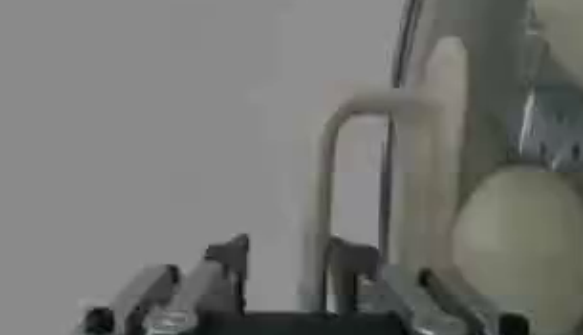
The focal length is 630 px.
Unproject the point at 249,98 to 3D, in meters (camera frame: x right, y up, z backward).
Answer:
(-0.035, 0.057, -0.516)

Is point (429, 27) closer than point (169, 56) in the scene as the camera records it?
Yes

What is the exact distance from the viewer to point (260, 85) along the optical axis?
0.52 metres

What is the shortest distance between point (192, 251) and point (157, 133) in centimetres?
10.4

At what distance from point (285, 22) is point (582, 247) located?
31.1 centimetres

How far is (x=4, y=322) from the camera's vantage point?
52.7 cm

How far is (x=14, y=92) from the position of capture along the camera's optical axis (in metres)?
0.49

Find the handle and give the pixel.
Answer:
(325,188)

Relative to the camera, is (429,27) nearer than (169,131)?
Yes

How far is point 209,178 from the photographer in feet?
1.73

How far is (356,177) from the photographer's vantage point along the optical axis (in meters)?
0.55

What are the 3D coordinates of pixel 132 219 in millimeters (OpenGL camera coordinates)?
(-132, -42, -524)

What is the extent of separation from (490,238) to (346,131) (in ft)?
0.90

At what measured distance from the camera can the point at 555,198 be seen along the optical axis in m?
0.27

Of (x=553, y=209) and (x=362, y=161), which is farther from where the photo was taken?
(x=362, y=161)

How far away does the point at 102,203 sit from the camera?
20.39 inches

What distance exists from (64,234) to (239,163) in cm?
15.6

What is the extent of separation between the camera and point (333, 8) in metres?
0.51
